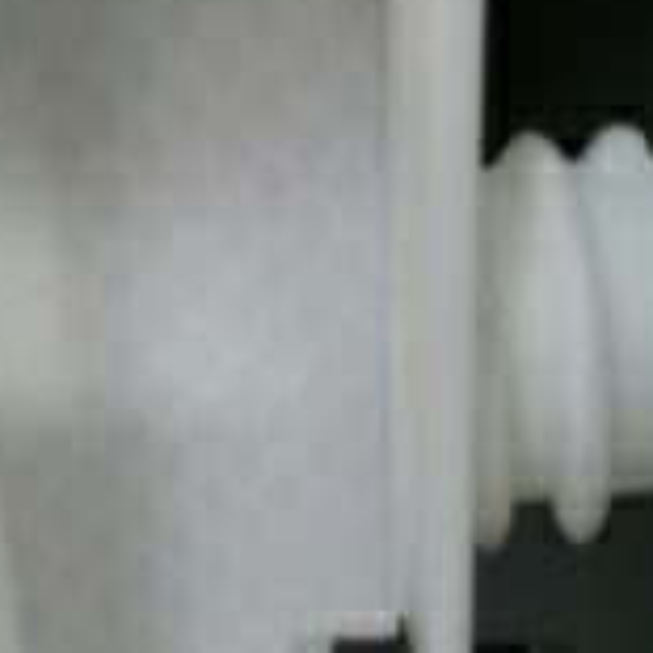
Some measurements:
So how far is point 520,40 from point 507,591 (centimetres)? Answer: 5.2 centimetres
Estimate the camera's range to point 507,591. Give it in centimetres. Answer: 11.3 centimetres
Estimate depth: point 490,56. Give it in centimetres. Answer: 9.6 centimetres
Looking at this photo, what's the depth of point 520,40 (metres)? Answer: 0.095 metres
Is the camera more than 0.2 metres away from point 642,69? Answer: no
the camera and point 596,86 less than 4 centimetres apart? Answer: no
